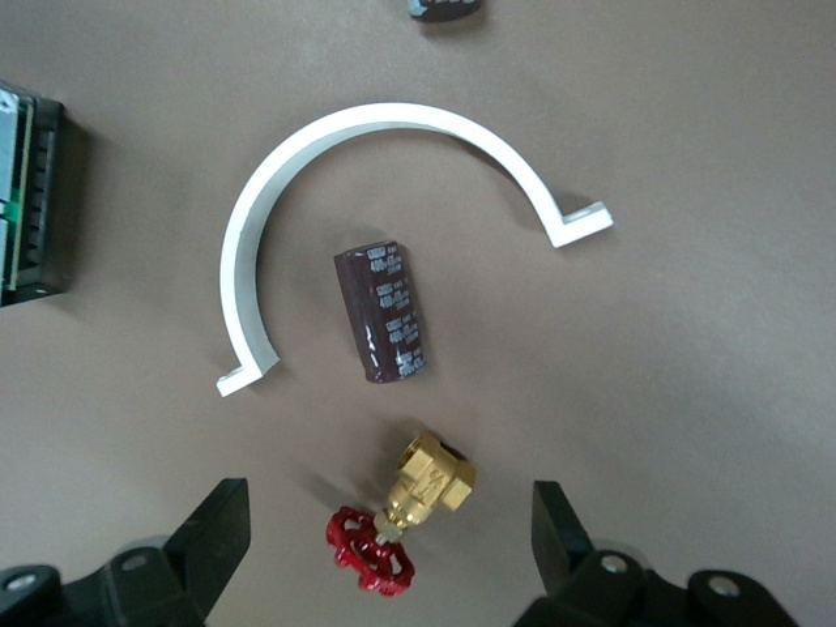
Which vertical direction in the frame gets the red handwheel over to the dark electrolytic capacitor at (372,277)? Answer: up
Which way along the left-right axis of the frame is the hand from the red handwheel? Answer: right
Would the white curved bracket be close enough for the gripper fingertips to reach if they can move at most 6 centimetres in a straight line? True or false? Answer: false
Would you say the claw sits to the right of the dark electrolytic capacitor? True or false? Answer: true
